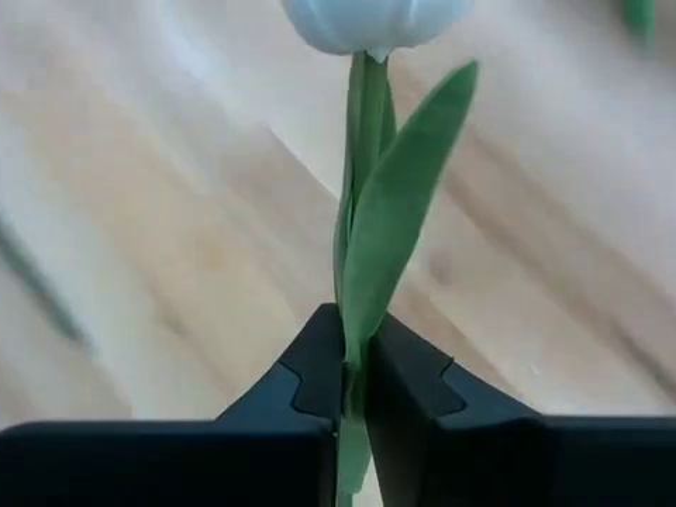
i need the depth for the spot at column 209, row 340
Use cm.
~20.2 centimeters
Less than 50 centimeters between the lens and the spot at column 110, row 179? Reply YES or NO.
YES
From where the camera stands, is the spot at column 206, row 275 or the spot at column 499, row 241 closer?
the spot at column 499, row 241
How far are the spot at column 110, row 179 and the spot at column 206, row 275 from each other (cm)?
~7.0 centimeters
